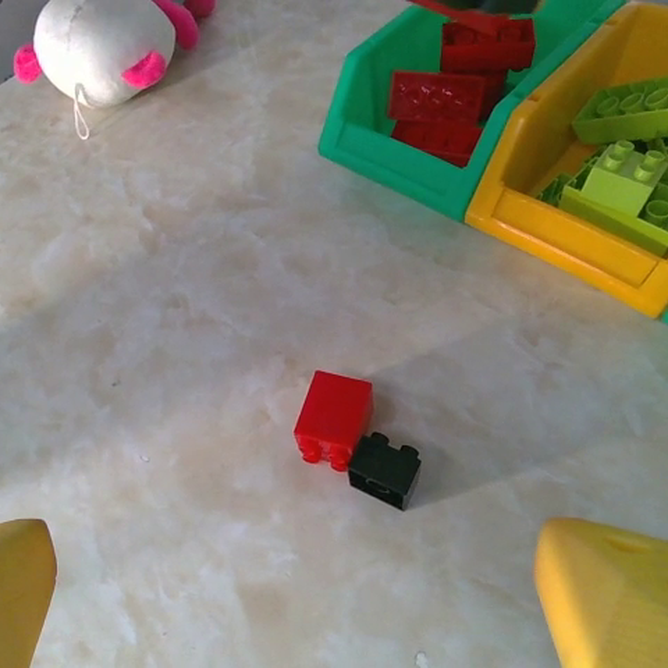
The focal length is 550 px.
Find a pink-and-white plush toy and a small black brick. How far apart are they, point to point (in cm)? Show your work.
Pink-and-white plush toy: at (112, 48), depth ~ 44.9 cm
Small black brick: at (384, 468), depth ~ 26.8 cm
Gap in the image plane ~ 36.1 cm
Depth gap = 44.9 - 26.8 = 18.1 cm
Distance = sqrt(gap in the image plane**2 + depth gap**2) = sqrt(36.1**2 + 18.1**2) = 40.4 cm
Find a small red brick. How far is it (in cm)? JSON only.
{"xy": [334, 416], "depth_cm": 28.1}
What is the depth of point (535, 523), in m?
0.270
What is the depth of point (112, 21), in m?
0.450
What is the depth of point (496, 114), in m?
0.314
